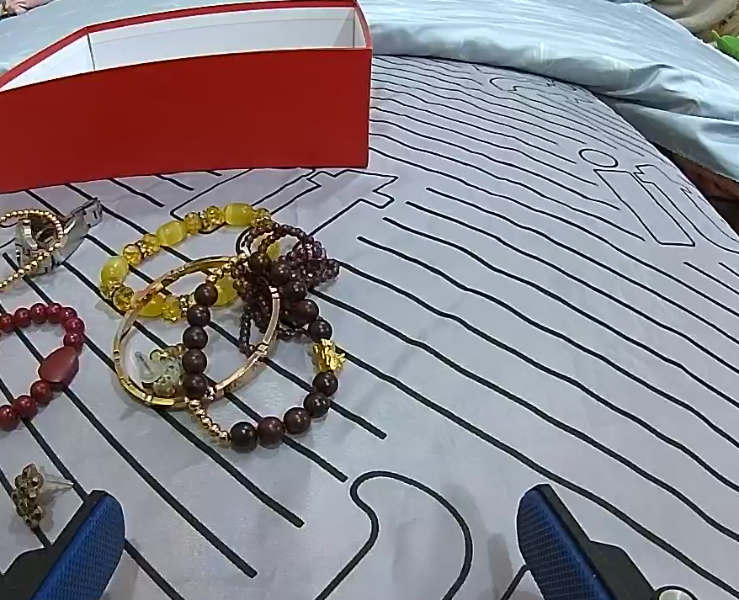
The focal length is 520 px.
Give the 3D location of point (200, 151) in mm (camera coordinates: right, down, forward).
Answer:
(-88, -80, 260)

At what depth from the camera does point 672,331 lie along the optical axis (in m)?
0.189

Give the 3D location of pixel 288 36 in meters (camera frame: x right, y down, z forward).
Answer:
(-0.061, -0.215, 0.381)

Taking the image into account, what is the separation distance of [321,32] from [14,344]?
33.1 cm

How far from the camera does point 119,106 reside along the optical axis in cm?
23.6

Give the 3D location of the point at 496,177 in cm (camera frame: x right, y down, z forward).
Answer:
(6.8, -6.6, 27.1)

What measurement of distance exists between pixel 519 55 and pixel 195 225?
1.213 feet

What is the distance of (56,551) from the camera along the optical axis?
0.076m

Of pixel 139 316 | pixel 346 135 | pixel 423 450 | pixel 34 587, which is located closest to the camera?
pixel 34 587

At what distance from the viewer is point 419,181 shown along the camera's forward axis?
264 mm

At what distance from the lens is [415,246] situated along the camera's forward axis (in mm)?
220

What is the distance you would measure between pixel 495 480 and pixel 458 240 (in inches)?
4.53

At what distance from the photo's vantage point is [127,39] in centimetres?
36.4

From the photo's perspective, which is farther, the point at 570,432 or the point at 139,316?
the point at 139,316

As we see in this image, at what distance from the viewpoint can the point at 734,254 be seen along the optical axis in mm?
239

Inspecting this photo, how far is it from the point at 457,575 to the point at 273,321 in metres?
0.097

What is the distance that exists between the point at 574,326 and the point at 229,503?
0.138 meters

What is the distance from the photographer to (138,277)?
0.664 ft

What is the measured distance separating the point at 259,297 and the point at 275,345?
0.73 inches

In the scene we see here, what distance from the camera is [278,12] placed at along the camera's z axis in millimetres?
367

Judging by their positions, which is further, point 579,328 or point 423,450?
point 579,328

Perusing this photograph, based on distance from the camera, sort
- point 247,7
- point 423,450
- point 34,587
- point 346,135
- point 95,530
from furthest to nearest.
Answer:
point 247,7 > point 346,135 > point 423,450 > point 95,530 > point 34,587

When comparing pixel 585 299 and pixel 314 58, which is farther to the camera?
pixel 314 58
